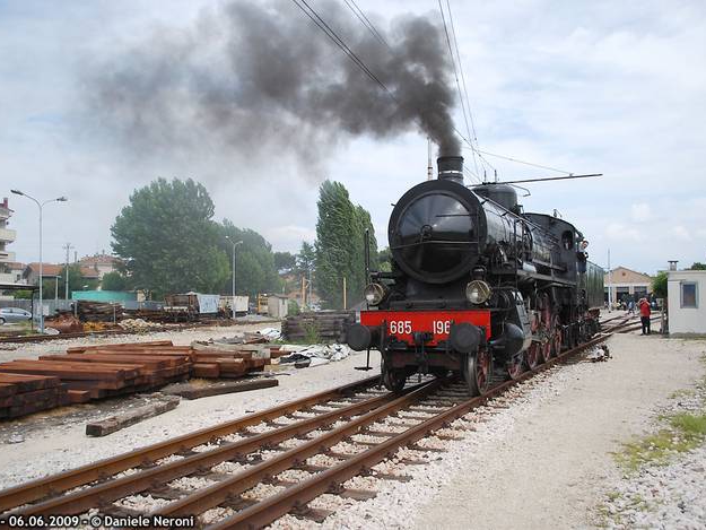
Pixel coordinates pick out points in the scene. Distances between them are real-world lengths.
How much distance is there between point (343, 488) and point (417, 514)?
2.37 feet

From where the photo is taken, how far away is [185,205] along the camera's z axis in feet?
183

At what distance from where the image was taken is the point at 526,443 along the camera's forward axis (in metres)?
6.70

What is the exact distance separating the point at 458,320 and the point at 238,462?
4.06 meters

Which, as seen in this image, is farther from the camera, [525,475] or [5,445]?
[5,445]

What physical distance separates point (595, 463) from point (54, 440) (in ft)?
19.7

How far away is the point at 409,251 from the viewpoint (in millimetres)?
9819

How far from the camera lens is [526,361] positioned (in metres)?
12.0

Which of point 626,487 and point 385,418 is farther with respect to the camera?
point 385,418

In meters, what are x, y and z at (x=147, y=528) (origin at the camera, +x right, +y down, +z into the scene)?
(-1.35, 1.73, 3.90)

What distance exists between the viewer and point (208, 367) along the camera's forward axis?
1161 cm

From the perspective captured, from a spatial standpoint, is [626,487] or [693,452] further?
[693,452]

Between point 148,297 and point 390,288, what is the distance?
172ft

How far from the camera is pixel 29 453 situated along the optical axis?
20.9 ft

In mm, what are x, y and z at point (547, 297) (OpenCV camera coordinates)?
(4168, 703, 12786)

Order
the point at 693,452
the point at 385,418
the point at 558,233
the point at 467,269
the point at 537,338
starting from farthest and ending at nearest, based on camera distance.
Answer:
the point at 558,233 > the point at 537,338 > the point at 467,269 > the point at 385,418 > the point at 693,452

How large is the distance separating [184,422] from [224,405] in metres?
1.44

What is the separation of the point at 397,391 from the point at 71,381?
5.22 m

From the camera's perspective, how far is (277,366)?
47.1ft

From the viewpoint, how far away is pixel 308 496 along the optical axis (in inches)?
185

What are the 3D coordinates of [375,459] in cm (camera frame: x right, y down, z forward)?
(22, 187, 574)

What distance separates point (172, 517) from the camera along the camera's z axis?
4089 mm

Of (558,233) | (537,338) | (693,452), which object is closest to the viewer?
(693,452)
